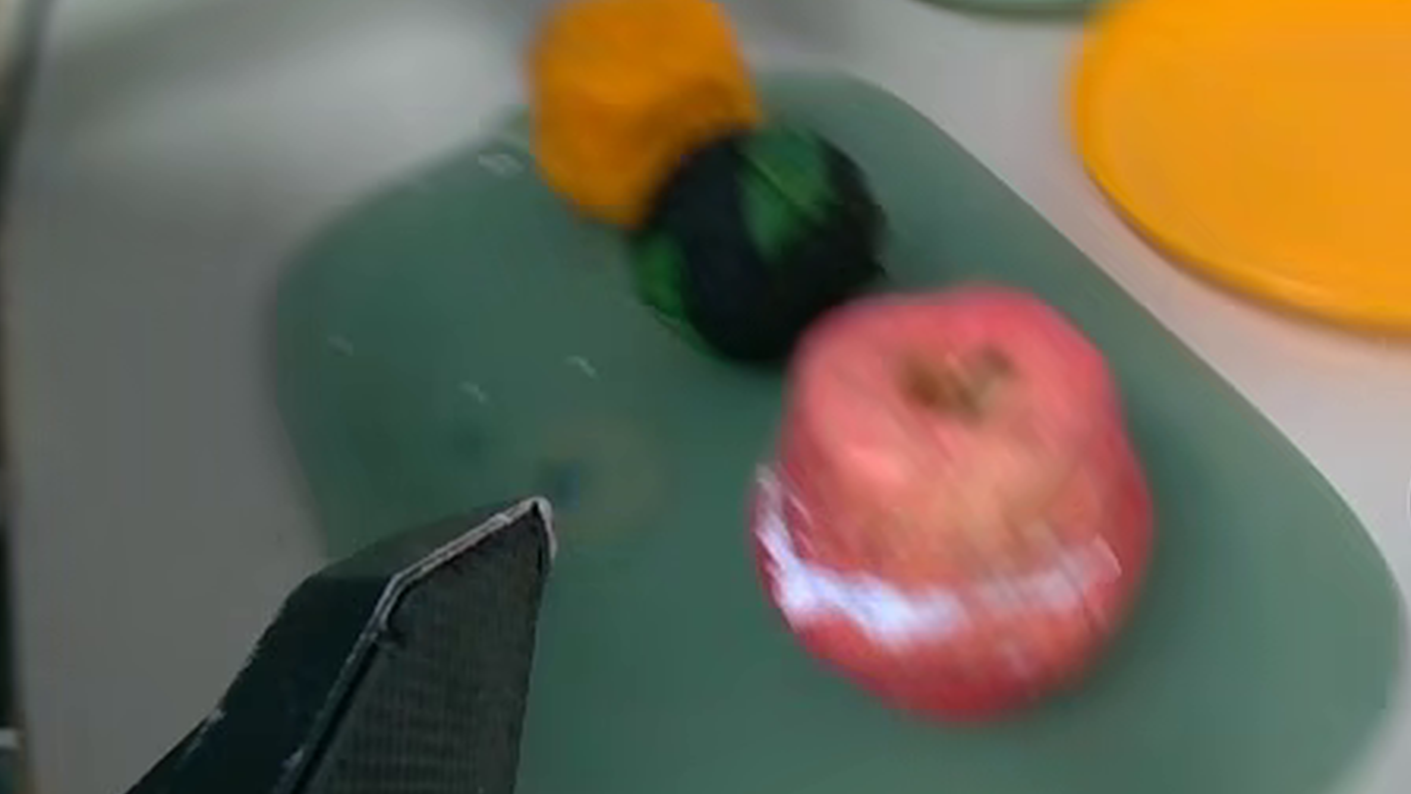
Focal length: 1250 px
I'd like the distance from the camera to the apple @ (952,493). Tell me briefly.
The distance from the camera to the apple @ (952,493) is 21cm.
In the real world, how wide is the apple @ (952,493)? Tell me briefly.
Width-wise, the apple @ (952,493) comes in at 7cm.
